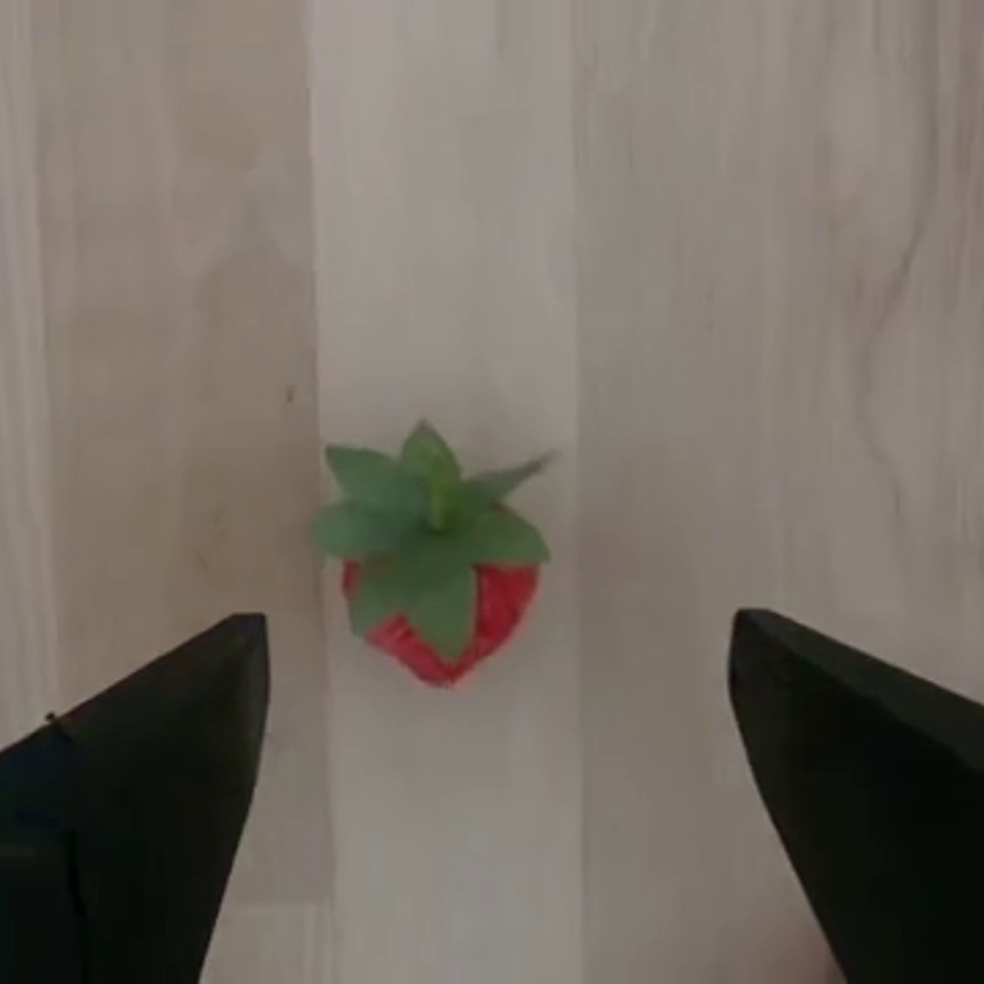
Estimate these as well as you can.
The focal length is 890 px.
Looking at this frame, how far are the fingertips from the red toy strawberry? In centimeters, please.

3.2 cm

